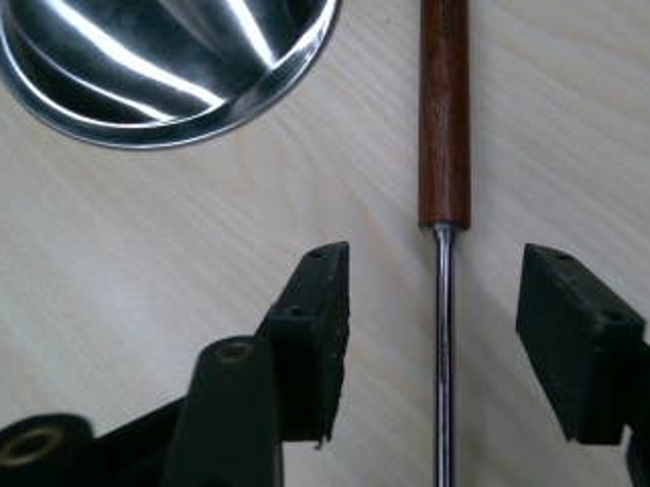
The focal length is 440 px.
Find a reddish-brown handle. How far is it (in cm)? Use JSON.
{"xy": [443, 76], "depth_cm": 15.2}
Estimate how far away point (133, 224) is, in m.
0.163
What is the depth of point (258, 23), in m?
0.171
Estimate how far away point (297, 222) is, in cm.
16.2
